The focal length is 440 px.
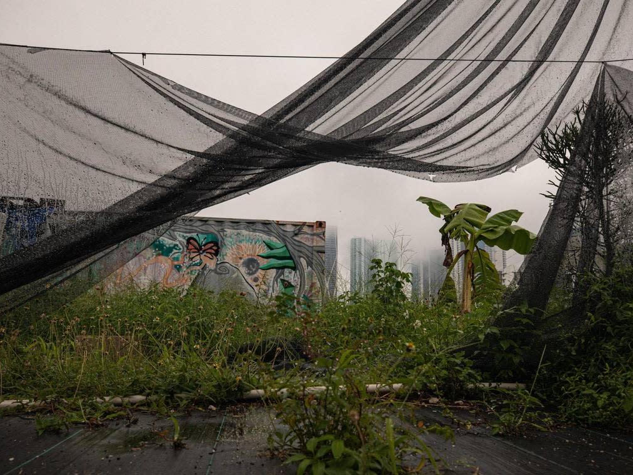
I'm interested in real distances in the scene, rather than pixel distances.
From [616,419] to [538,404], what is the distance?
1.30 ft

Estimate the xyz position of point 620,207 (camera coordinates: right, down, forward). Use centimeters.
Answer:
(164, -16, 241)

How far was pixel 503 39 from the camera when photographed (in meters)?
2.36

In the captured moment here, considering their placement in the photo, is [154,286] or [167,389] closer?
[167,389]

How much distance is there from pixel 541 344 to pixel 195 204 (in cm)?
212

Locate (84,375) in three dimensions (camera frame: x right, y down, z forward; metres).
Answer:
(-1.32, 0.79, 2.51)

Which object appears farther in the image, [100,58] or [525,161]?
[525,161]

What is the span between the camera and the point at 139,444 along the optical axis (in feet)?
5.68

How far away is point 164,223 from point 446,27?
1.82 m

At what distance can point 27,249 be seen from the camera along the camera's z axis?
223cm

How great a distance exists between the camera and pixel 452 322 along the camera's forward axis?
140 inches

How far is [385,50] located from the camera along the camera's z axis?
7.48ft

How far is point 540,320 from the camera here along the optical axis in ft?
8.40

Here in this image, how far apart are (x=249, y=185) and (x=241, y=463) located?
4.59 ft

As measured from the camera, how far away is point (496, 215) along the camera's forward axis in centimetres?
538

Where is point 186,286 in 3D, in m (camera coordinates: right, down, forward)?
(-2.91, 1.10, 9.92)

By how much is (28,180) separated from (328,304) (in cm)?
323

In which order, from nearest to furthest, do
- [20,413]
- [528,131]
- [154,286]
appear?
[20,413] < [528,131] < [154,286]

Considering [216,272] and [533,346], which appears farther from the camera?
[216,272]

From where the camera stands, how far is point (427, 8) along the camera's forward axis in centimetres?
222

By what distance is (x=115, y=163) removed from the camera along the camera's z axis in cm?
235

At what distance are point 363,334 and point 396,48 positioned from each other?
1.53 meters

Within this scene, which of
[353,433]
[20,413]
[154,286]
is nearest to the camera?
[353,433]
